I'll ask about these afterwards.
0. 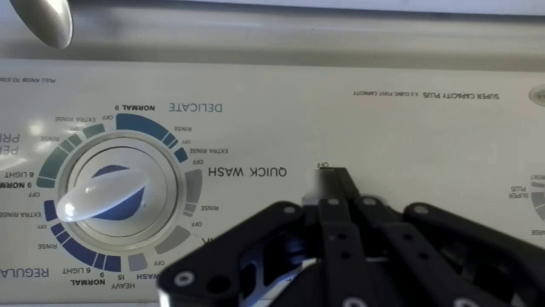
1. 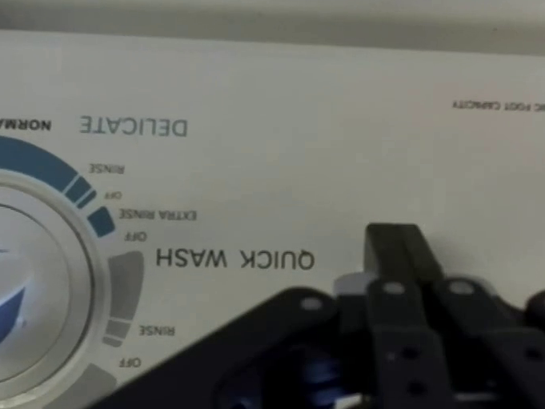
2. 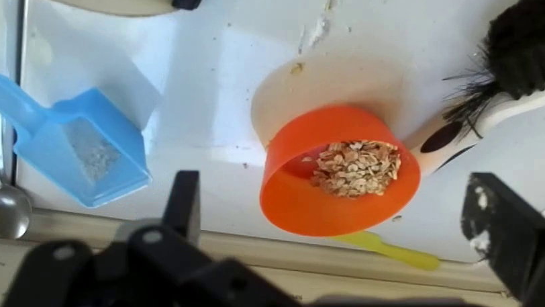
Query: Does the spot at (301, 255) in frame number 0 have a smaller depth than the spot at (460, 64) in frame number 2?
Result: Yes.
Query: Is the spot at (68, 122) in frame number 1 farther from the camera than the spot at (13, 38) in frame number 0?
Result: No.
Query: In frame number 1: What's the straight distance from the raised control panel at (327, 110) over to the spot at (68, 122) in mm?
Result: Approx. 79 mm.
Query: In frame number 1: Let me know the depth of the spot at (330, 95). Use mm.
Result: Approx. 185 mm.
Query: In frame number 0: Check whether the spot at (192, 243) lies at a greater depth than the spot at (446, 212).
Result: Yes.
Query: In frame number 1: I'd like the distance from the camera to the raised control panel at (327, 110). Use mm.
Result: Approx. 184 mm.
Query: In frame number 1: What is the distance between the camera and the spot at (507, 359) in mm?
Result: Approx. 95 mm.
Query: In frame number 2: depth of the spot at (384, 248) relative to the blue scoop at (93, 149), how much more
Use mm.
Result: Approx. 191 mm.
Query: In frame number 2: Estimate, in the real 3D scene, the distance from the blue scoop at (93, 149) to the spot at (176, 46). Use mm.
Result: Approx. 105 mm.
